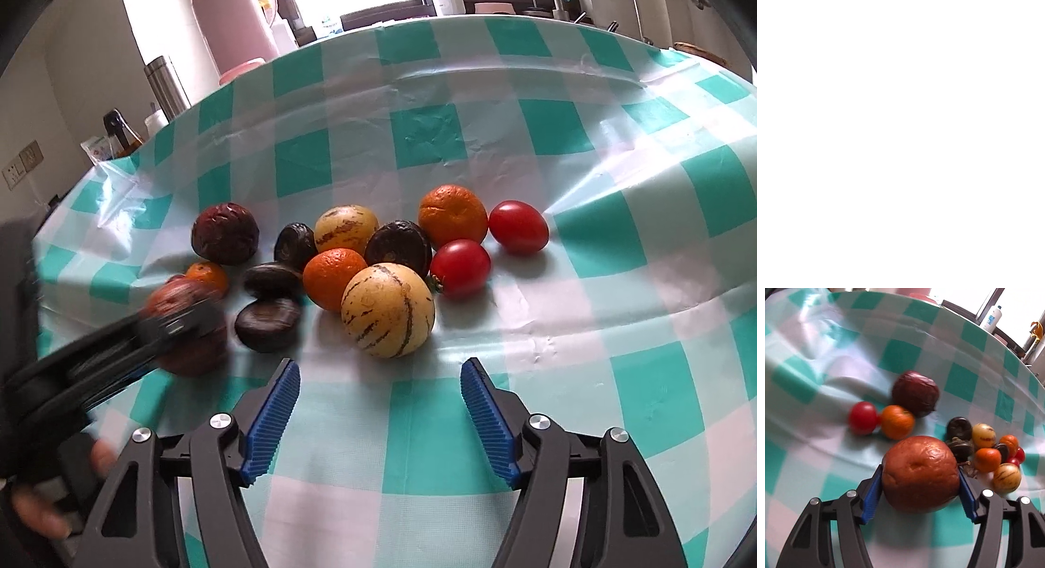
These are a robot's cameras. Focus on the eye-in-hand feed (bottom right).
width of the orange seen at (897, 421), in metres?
roughly 0.040 m
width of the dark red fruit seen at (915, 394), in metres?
roughly 0.058 m
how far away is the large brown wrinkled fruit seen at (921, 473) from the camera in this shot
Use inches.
The camera is 3.2 in from the large brown wrinkled fruit seen at (921, 473).
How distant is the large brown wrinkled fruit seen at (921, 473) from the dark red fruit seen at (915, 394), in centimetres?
That's roughly 10.0 cm.
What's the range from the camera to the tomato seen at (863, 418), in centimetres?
That's 13.3 cm.
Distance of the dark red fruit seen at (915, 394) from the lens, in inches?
Roughly 6.0 in.
